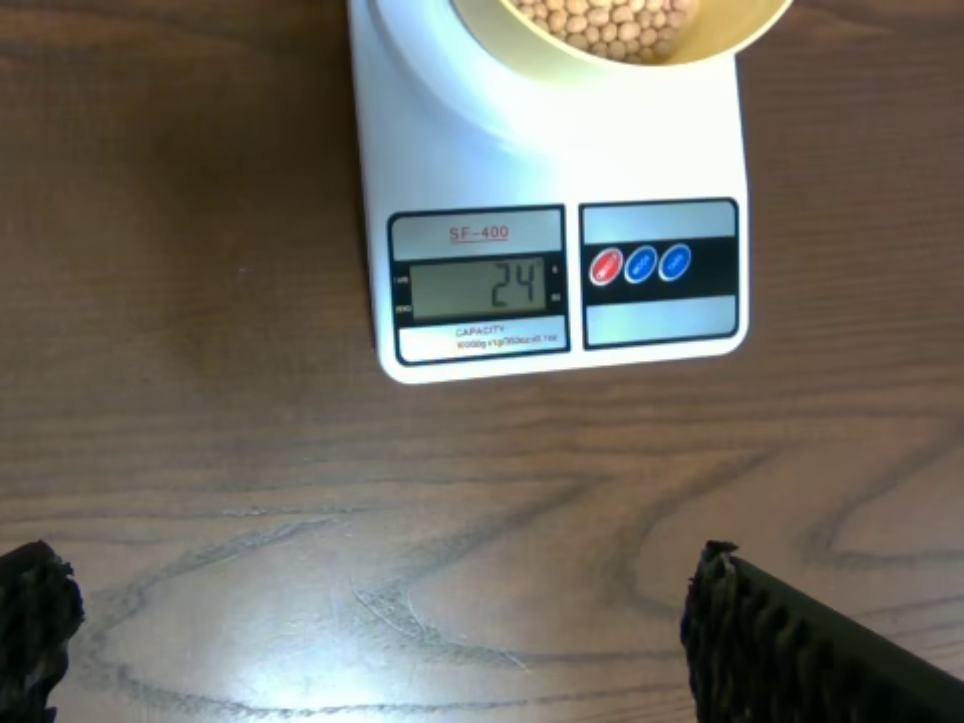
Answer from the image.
Measure the gap from the fingertips to the white scale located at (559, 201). (Unit: cm)
18.7 cm
